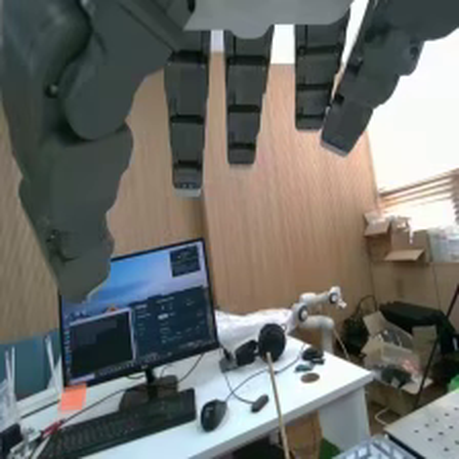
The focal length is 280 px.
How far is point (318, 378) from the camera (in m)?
0.886
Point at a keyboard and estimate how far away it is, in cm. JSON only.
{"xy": [99, 433], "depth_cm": 81.6}
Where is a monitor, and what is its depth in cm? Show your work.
Pixel: (154, 308)
Edge pixels: (63, 330), (211, 297)
Size in the image = √((211 − 63)² + (330 − 297)²) = 152 px
True size ≈ 53.2 cm
Distance = focal length × true size ÷ size in the image = 280 × 53.2 ÷ 152 = 98.0 cm
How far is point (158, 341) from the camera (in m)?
1.024
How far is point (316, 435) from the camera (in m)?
1.973
